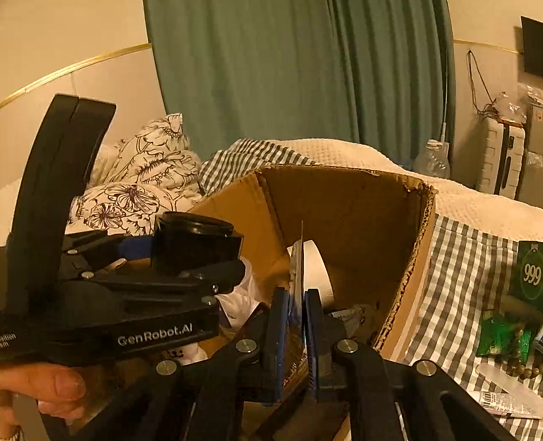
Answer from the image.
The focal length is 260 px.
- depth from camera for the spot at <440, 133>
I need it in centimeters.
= 159.1
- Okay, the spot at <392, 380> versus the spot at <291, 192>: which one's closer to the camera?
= spot at <392, 380>
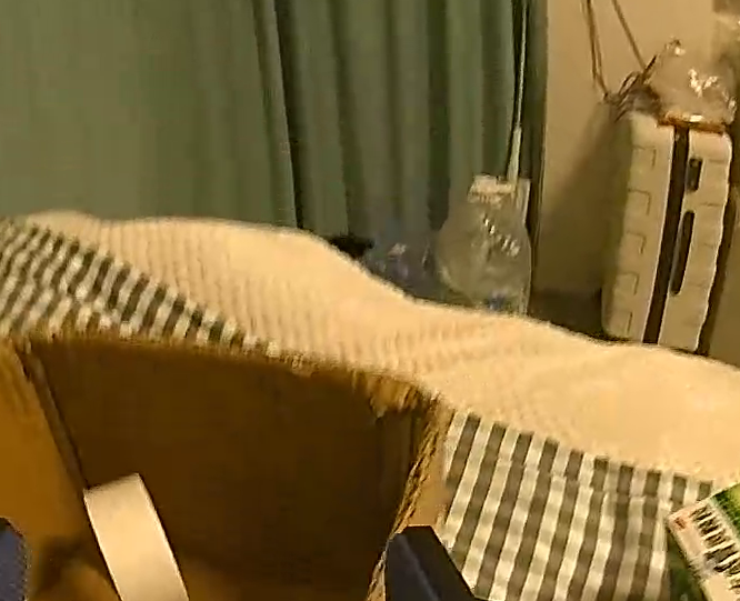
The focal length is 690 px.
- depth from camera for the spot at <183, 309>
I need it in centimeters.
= 50.7
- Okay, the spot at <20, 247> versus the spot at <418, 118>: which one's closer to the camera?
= spot at <20, 247>
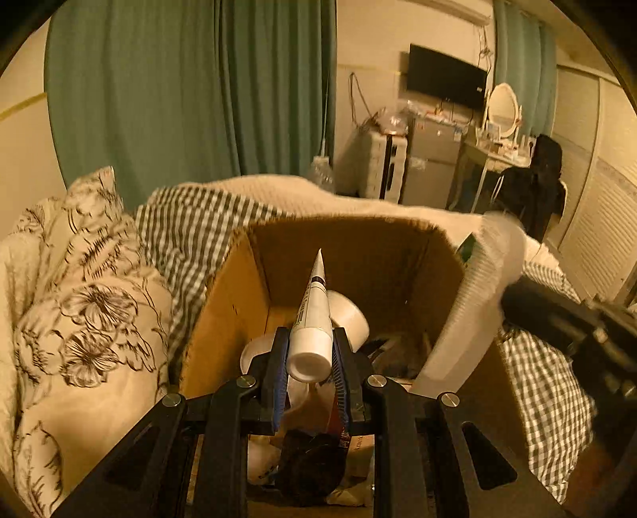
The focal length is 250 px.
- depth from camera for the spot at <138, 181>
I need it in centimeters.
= 82.9
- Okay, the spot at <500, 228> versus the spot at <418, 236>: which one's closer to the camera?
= spot at <500, 228>
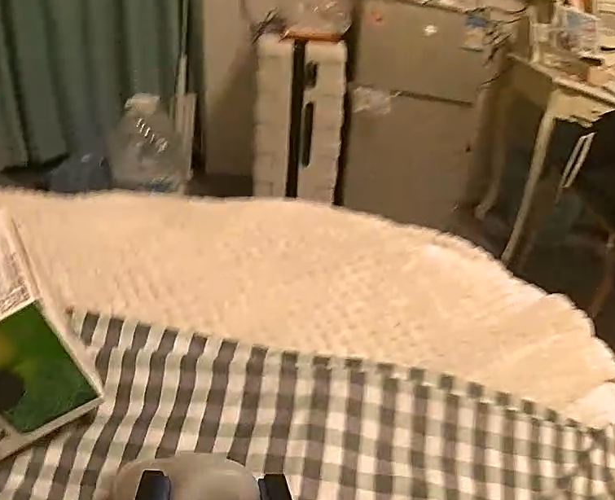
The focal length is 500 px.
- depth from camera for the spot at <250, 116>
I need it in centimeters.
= 196.3
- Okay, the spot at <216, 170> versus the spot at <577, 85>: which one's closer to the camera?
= spot at <577, 85>
